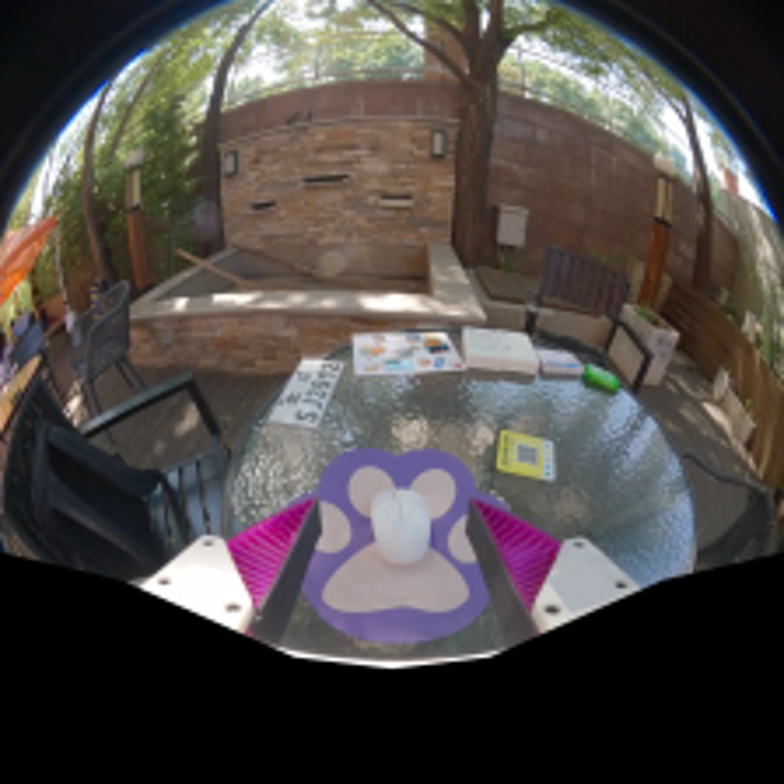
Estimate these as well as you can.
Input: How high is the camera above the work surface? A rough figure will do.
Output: about 13 in
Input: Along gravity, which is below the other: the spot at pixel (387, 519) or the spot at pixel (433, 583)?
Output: the spot at pixel (433, 583)
